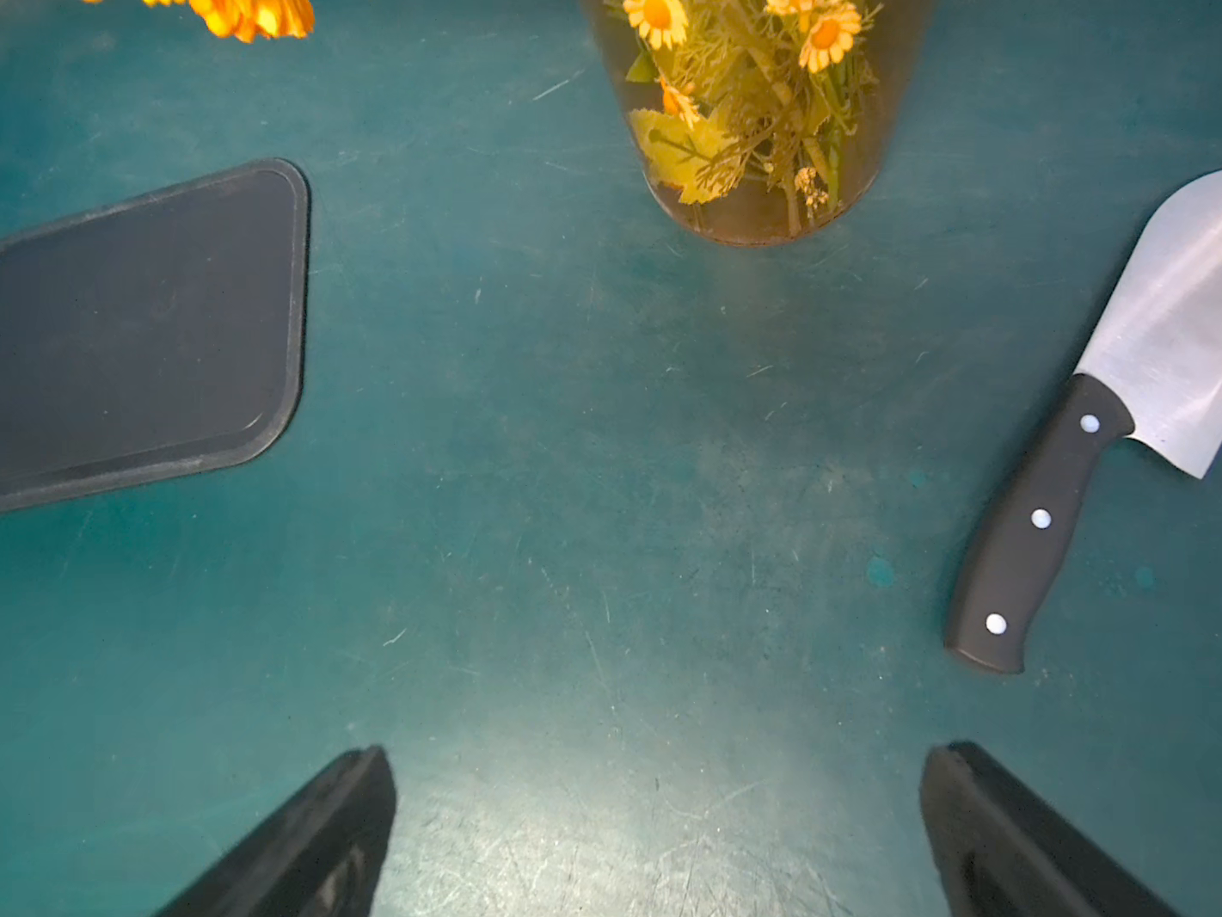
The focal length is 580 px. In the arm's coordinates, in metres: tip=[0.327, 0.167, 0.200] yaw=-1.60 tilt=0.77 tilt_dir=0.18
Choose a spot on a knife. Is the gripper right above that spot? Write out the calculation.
Knife: pixel (1169, 361)
Spot straight below the gripper: (731, 708)
Offset right in the image ≈ 0.208 m
Offset up in the image ≈ 0.147 m
Image right, in the arm's axes = (cos(yaw), sin(yaw)) = (cos(-1.60), sin(-1.60)) = (-0.029, -1.000)
Image up, in the arm's axes = (-sin(yaw), cos(yaw)) = (1.000, -0.029)
Move = offset right × image right + offset up × image up = 0.208 × (-0.029, -1.000) + 0.147 × (1.000, -0.029) = (0.141, -0.212) m
New position = tip + move = (0.327, 0.167) + (0.141, -0.212) = (0.468, -0.045) m
Distance to move = √(0.141² + (-0.212)²) = 0.255 m
Lined up (within 0.02 m)? 0.255 ≥ 0.02, so no
